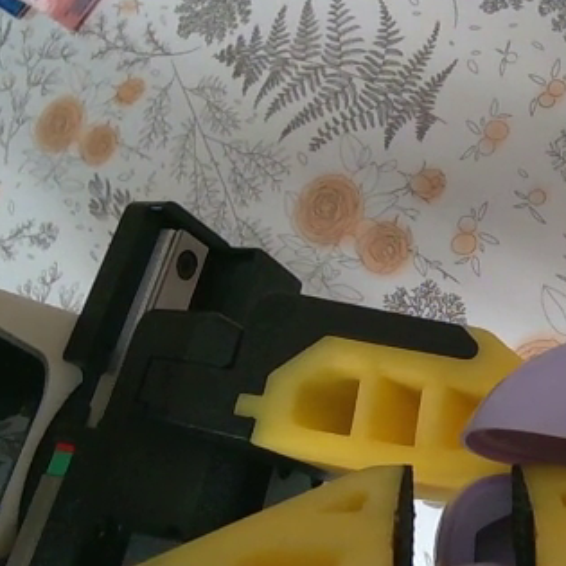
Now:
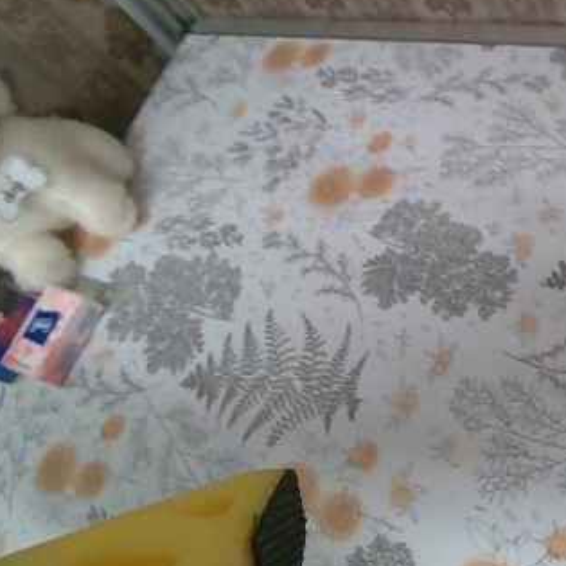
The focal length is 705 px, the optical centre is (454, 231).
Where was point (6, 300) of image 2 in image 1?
out of view
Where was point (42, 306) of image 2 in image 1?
out of view
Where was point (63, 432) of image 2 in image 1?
[72, 85]
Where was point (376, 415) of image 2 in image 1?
[452, 141]
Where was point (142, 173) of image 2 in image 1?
out of view
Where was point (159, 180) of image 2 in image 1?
out of view
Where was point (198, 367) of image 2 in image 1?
[240, 40]
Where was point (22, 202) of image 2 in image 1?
out of view
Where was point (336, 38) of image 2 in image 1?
out of view
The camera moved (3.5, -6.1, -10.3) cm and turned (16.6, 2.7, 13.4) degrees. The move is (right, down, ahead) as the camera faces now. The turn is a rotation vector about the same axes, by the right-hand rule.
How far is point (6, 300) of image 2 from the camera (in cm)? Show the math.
In image 1: out of view, so can't triangulate
Depth by eye ~ 61.3 cm
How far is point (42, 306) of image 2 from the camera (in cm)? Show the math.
In image 1: out of view, so can't triangulate
Depth by eye ~ 59.1 cm
